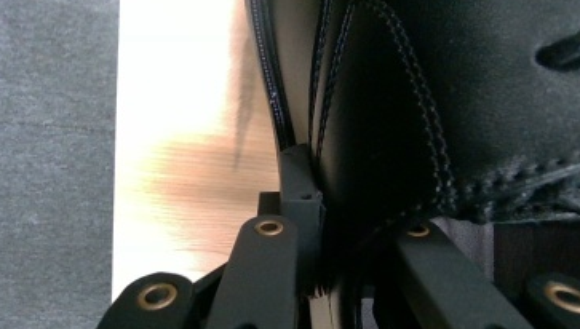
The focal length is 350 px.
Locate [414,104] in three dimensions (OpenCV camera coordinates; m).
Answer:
(0.024, -0.011, 0.066)

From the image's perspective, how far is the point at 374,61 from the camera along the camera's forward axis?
0.072 meters

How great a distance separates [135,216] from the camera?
0.724 feet

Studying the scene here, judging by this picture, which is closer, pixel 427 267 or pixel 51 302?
pixel 427 267

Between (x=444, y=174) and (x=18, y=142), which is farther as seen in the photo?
(x=18, y=142)

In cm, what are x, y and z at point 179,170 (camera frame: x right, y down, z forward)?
(-7.1, 0.4, 22.1)

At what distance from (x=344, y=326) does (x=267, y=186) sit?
15.7 centimetres

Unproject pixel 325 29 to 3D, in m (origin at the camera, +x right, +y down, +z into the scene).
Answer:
(0.009, -0.034, 0.087)

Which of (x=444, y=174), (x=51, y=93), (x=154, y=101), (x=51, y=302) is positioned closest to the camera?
(x=444, y=174)

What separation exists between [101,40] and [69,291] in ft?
2.063

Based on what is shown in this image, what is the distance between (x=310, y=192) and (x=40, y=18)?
3.102 feet

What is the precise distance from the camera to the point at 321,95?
90 mm

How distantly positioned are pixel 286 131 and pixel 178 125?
102 millimetres

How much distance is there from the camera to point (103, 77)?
0.810 metres

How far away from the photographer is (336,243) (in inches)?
3.31

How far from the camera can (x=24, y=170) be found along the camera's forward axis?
806 millimetres

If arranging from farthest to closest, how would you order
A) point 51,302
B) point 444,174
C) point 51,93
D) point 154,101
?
point 51,302 > point 51,93 > point 154,101 > point 444,174

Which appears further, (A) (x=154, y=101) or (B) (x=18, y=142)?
(B) (x=18, y=142)

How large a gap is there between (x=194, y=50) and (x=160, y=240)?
124mm

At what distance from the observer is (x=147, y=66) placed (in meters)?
0.209

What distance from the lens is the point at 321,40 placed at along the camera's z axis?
0.089 m

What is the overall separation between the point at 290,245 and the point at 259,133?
0.536ft

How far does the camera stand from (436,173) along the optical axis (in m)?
0.063
